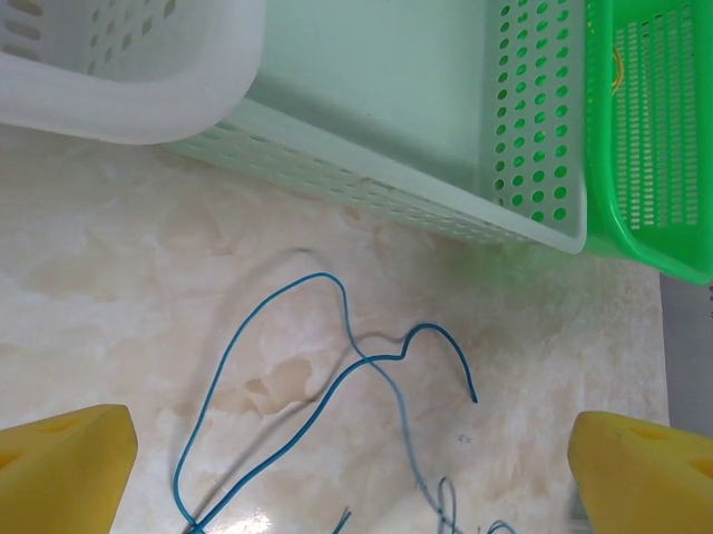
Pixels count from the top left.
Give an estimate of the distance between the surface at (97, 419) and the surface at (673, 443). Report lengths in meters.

roughly 0.104 meters

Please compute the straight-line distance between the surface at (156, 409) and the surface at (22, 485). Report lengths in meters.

roughly 0.137 meters

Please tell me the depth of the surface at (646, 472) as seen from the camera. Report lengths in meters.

roughly 0.072 meters

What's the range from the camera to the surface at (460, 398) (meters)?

roughly 0.321 meters

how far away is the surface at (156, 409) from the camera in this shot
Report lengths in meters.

roughly 0.193 meters

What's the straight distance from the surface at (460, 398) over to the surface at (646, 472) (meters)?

roughly 0.258 meters

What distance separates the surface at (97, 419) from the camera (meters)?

roughly 0.083 meters

